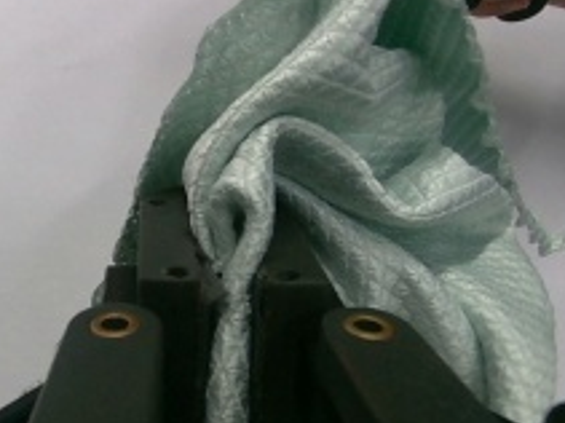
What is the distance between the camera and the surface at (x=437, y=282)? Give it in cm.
approximately 12.1 cm

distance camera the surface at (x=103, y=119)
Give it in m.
approximately 0.277 m

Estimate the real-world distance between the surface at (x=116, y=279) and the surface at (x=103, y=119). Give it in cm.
approximately 20.4 cm

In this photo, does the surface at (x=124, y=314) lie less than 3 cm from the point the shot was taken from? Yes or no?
no

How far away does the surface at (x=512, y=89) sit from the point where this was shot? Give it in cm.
approximately 35.1 cm

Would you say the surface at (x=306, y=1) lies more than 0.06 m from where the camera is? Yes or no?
yes

